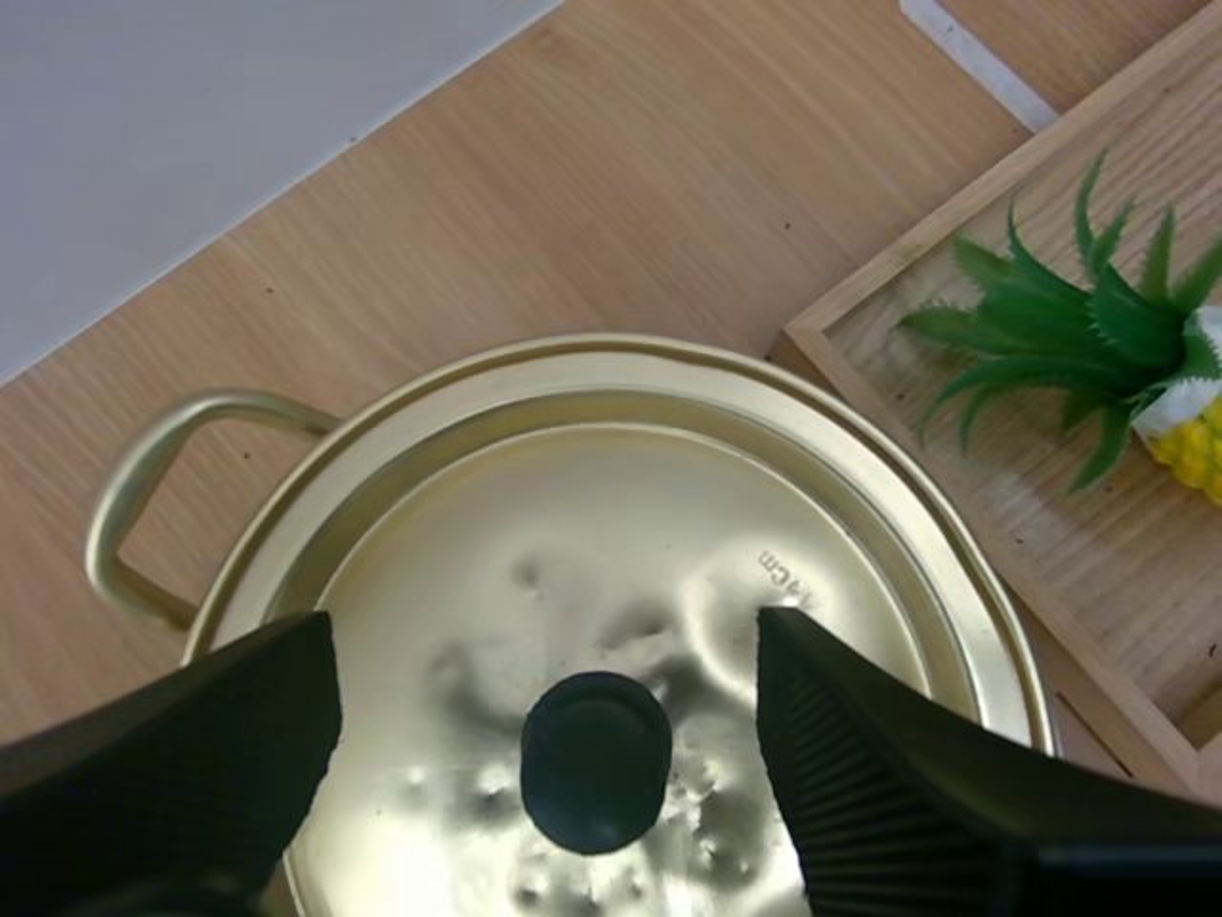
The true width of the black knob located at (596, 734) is 2.4 cm.
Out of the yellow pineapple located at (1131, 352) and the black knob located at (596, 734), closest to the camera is the black knob.
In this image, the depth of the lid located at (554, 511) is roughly 15.8 cm.
